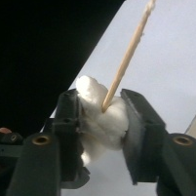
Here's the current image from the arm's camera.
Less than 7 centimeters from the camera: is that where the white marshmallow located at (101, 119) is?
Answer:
Nope
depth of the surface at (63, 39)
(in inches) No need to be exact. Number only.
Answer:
43
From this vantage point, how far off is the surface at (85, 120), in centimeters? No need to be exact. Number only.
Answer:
10
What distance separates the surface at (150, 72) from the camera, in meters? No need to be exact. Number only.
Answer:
0.30
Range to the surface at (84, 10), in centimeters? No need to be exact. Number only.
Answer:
110
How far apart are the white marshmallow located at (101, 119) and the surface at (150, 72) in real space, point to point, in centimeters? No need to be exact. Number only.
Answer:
22
